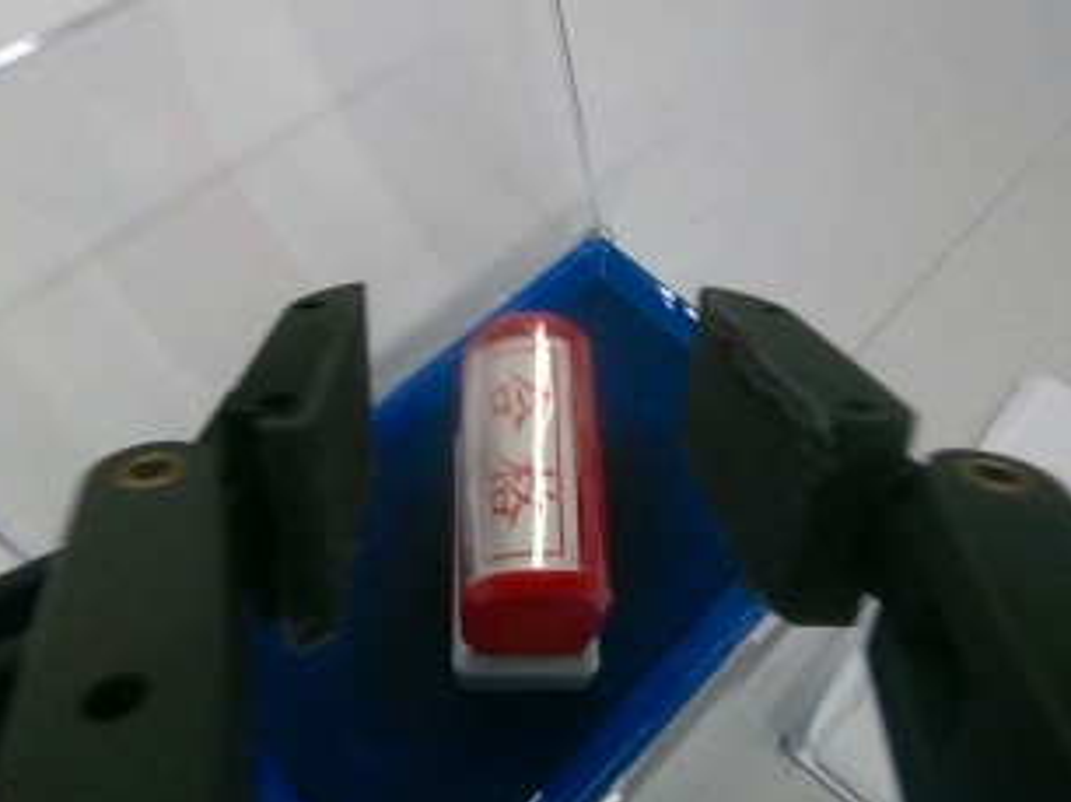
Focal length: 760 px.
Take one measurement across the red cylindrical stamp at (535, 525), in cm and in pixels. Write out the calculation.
Real size ≈ 5.3 cm
Edges: (535, 316), (535, 653)
Apparent size = 653 - 316 = 337 px
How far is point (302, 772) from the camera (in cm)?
12.8
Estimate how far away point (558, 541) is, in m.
0.11
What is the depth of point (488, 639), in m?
0.12
